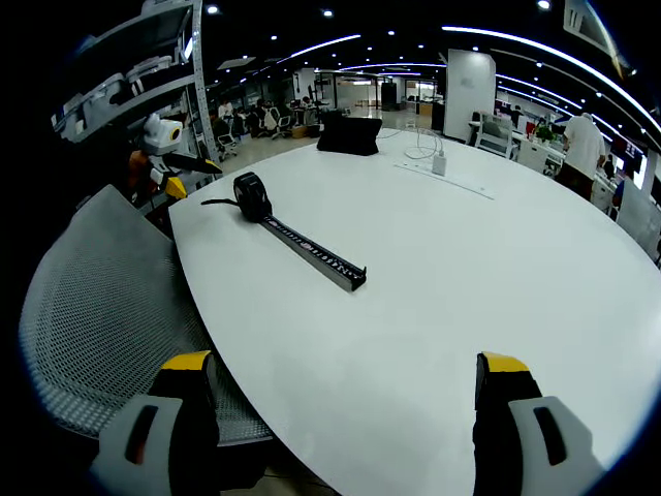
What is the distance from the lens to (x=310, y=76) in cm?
474.4

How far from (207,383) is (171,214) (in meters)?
0.62

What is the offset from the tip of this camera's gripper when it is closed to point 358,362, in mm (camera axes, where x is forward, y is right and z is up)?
(65, 15, -41)

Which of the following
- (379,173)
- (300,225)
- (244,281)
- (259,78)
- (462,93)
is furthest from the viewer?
(259,78)

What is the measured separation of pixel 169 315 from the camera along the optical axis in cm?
23.2

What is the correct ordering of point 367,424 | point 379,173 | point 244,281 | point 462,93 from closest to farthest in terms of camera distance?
point 367,424 < point 244,281 < point 379,173 < point 462,93

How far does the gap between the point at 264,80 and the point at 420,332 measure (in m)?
6.96

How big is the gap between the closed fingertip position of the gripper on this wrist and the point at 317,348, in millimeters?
89

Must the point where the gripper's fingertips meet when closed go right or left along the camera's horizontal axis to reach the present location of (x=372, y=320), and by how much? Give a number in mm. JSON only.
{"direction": "right", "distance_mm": 32}

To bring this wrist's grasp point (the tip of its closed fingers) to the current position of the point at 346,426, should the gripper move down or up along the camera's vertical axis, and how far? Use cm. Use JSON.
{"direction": "down", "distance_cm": 8.3}

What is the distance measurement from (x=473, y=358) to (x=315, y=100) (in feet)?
20.34

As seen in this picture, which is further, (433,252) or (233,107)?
(233,107)

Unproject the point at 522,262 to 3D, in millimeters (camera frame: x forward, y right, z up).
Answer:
(264, 296, -14)

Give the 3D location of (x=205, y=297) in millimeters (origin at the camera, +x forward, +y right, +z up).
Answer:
(262, -187, -60)

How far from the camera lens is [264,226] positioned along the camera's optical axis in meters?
0.38

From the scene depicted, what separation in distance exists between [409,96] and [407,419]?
6.95 m

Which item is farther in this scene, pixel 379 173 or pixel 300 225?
pixel 379 173

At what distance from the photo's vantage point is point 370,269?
284 millimetres

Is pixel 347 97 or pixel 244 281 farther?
pixel 347 97

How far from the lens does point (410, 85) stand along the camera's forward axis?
465.9 cm

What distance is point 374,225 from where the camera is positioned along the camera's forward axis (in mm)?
356

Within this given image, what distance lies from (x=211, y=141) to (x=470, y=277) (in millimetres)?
1247

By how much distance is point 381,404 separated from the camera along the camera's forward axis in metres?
0.16

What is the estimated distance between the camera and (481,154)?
74.2cm

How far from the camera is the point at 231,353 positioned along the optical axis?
0.20 m

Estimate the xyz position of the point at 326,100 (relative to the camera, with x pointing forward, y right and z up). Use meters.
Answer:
(4.980, -0.335, 4.231)

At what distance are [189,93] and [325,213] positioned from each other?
1600mm
